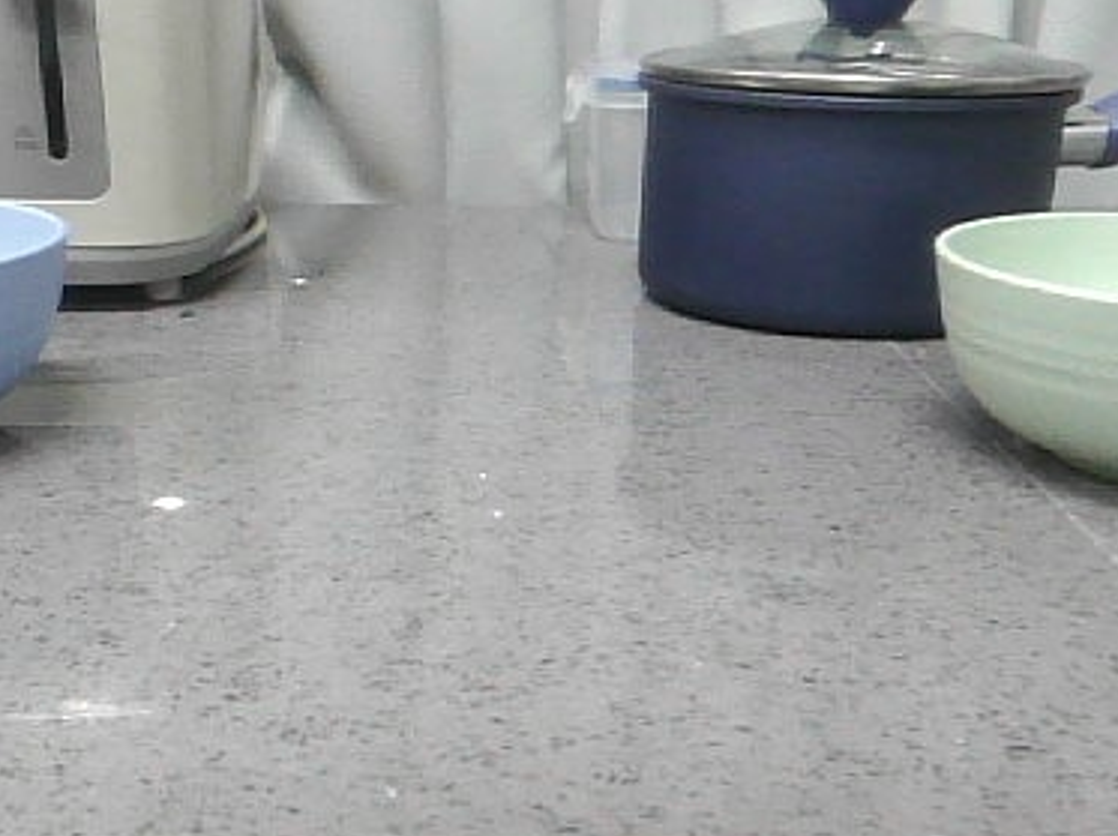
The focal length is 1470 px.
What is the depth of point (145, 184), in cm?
56.5
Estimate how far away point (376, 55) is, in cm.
83.6
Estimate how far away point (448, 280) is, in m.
0.849
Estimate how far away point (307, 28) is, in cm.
83.4
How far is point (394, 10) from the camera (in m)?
0.829
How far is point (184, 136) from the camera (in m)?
0.573
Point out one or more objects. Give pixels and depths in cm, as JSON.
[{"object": "cream toaster", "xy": [85, 67], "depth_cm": 54.3}, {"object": "dark blue saucepan", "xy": [774, 214], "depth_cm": 53.3}, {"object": "white curtain", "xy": [412, 49], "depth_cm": 83.7}]
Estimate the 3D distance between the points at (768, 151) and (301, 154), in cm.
42.6
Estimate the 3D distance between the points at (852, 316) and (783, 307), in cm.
2.5
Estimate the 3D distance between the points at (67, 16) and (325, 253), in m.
0.376
